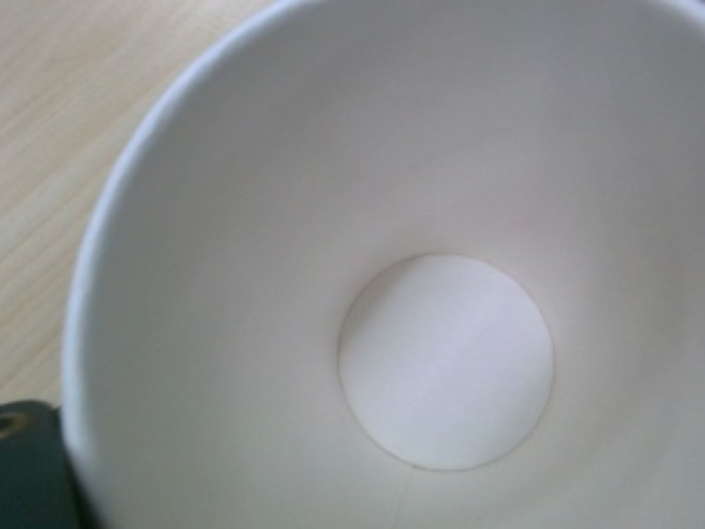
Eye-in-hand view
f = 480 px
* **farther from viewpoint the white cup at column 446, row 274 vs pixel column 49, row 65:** pixel column 49, row 65
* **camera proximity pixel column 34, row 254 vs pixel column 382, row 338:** pixel column 382, row 338
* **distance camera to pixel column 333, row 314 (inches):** 5
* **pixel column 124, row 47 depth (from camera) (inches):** 7
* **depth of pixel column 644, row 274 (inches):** 3
